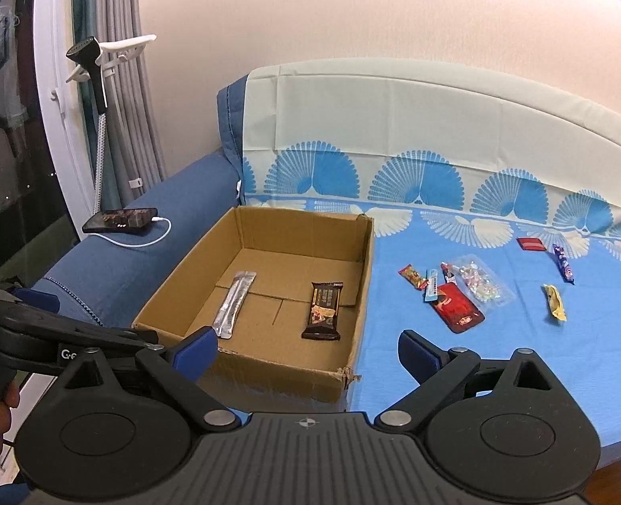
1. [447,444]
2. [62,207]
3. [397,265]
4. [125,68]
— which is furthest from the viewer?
[62,207]

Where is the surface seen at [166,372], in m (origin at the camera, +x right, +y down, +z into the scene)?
(-0.040, 0.034, 0.072)

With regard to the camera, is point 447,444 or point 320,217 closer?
point 447,444

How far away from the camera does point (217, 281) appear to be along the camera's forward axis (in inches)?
21.62

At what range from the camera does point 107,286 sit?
15.58 inches

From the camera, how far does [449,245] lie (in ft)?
2.189

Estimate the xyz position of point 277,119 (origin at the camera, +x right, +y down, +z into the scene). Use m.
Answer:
(-0.091, -0.372, 0.777)

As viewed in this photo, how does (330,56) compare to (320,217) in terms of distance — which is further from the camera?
(330,56)

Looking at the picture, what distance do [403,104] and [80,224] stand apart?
50.52 inches

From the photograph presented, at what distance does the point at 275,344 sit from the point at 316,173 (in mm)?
533

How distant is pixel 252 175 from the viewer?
0.838 metres

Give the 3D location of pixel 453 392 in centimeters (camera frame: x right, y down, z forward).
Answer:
(3.7, 3.6, 6.6)

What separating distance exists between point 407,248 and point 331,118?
39.8cm

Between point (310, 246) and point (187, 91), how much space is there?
84.0 cm

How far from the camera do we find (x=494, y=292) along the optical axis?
0.524 metres

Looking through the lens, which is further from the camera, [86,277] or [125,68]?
[125,68]

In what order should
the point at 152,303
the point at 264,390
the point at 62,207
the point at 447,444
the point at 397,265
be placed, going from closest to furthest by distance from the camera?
the point at 447,444, the point at 264,390, the point at 152,303, the point at 397,265, the point at 62,207

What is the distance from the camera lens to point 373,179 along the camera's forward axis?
0.796 meters

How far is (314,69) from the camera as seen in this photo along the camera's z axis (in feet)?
2.338

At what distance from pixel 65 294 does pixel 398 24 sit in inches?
41.86

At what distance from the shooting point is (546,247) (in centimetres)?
62.2

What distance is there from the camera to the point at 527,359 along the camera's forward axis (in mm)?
73

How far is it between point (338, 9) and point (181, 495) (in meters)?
1.054
